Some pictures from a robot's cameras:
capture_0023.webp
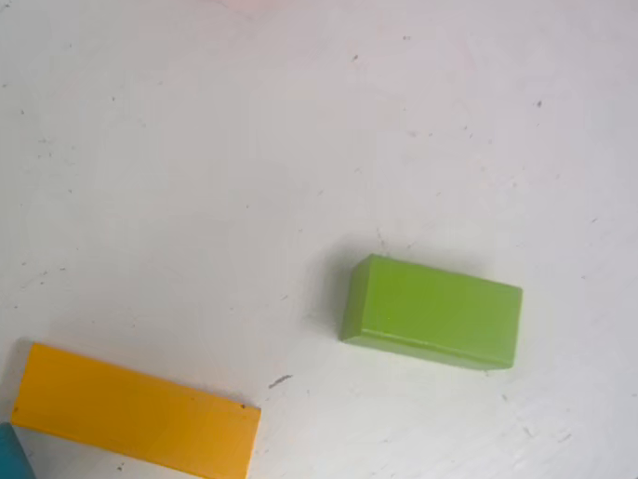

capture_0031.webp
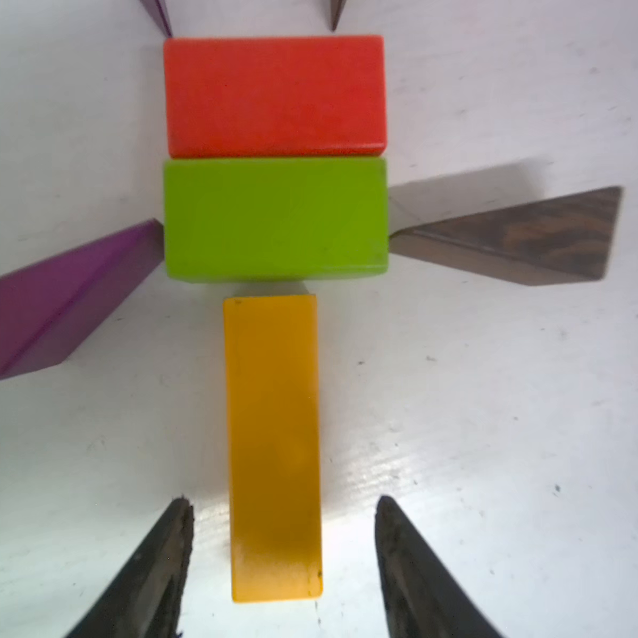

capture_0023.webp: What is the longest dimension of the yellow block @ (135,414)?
Around 9.0 centimetres, longest side.

